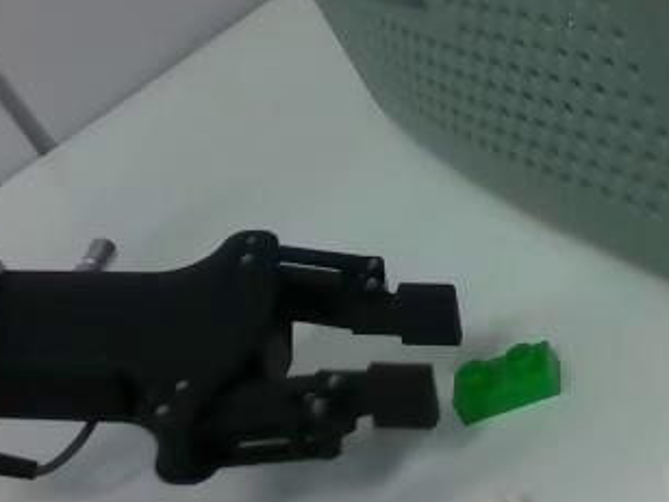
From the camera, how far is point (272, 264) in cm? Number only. 37.7
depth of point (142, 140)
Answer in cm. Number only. 74.7
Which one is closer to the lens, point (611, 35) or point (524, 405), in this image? point (611, 35)
